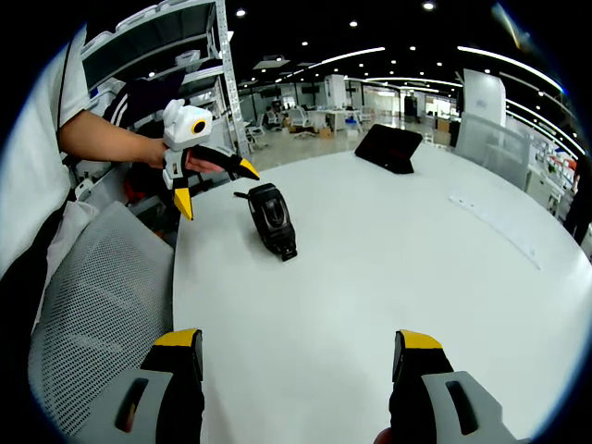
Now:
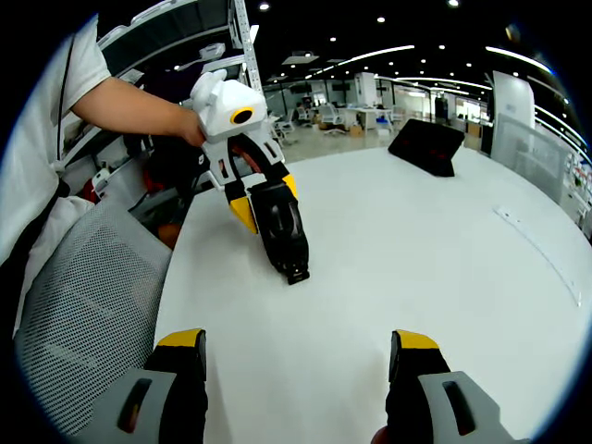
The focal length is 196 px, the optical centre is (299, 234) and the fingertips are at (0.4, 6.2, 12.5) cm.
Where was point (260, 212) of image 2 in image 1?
[258, 209]
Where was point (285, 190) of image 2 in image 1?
[276, 191]
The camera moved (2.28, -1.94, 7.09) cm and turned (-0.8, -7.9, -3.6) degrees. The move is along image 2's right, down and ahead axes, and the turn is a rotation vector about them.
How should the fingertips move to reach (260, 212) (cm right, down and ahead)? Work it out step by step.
In image 1: (258, 209)
Lens distortion: small
Without the rotation = (258, 209) rotated by (0.8, 7.9, 3.6) degrees = (287, 205)
Parallax in x = 287 - 260 = 27 px
Pixels from centre = 287 - 299 = -12 px
Depth = (focal length × move right - pixels from centre × move ahead) / parallax = (196 × 2.28 - (-12) × 7.09) / 27 = (446.88 - (-85.08)) / 27 = 531.96 / 27 = 19.7 cm
Right of the camera = (x - centre x) × depth / focal length = (260 - 299) × 19.7 / 196 = -3.9 cm
Down from the camera = (y - centre y) × depth / focal length = (212 - 234) × 19.7 / 196 = -2.2 cm
Offset = (right, down, depth) - fingertips = (-3.9, -2.2, 19.7) - (0.4, 6.2, 12.5) = (-4.3, -8.4, 7.2) cm
Between the fingers? no
